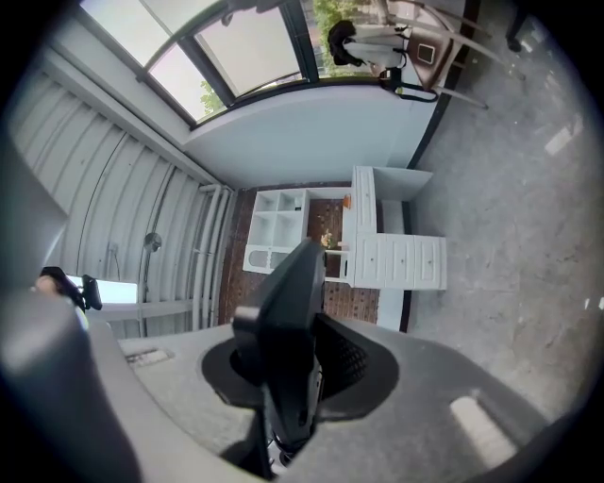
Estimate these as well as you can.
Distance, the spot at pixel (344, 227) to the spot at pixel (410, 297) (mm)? Roughly 1095 millimeters
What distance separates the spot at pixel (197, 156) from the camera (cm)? Roughly 144.1 centimeters
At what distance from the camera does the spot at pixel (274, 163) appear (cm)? Roughly 161.3 centimeters
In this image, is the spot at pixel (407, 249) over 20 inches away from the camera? Yes
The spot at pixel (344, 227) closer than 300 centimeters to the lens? Yes
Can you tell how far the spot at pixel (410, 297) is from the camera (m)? Roughly 1.296 meters
